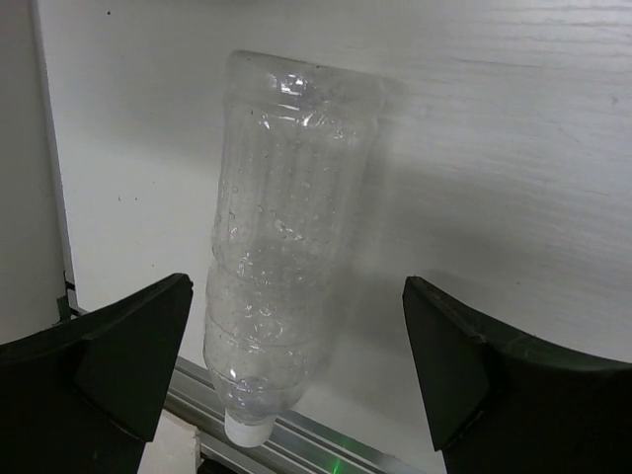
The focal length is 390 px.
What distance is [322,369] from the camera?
23.7 centimetres

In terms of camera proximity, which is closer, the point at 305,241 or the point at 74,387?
the point at 74,387

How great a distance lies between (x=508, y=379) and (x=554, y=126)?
0.12 metres

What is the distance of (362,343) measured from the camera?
8.56 inches

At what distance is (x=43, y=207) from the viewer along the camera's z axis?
0.37 m

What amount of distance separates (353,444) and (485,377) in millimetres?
208

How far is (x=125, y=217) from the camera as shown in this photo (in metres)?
0.28

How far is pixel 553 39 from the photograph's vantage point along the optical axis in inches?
5.49

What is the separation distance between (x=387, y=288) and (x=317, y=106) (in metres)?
0.10

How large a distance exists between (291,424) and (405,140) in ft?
0.71

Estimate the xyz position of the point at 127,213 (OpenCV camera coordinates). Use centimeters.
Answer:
(-12.8, -1.9, 27.3)

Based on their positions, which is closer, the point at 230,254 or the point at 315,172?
the point at 315,172

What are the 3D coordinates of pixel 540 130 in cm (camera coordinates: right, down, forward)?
(9.1, -4.3, 15.0)

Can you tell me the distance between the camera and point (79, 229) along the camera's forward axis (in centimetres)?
30.5

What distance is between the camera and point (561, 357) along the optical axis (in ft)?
0.23

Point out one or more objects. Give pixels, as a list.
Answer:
- clear unlabelled plastic bottle (286, 217)

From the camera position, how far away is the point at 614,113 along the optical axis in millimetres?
139

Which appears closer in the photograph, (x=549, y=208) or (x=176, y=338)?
(x=176, y=338)
